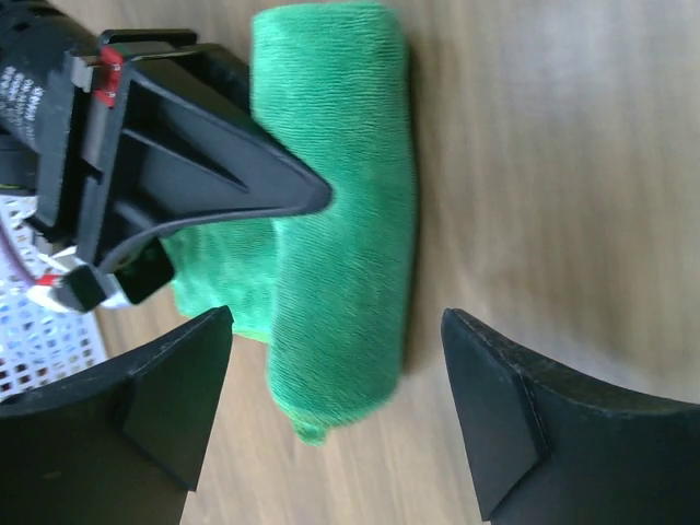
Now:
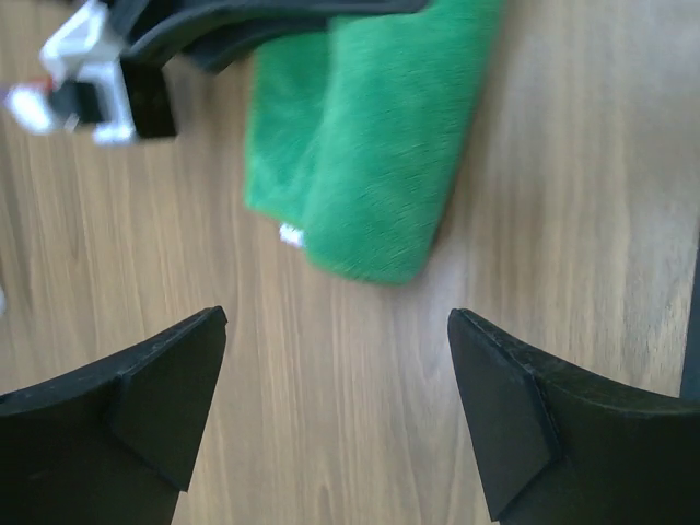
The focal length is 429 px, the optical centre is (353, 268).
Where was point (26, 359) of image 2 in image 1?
hidden
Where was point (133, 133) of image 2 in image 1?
moved
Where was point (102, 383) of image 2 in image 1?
on the gripper
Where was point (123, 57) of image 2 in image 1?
moved
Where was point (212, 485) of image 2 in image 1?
out of view
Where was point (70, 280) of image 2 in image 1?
hidden
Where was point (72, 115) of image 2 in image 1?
moved
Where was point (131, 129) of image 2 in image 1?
moved
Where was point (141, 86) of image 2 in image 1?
moved
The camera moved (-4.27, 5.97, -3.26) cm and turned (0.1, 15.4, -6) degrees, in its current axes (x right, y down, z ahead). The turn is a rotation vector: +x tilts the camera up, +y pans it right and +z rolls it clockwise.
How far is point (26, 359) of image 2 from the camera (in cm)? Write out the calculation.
Same point in image 1: hidden, so can't triangulate
Depth by eye ≈ 39.8 cm
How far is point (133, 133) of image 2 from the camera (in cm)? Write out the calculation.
Same point in image 1: it moved, so can't triangulate
Depth by eye ≈ 21.2 cm
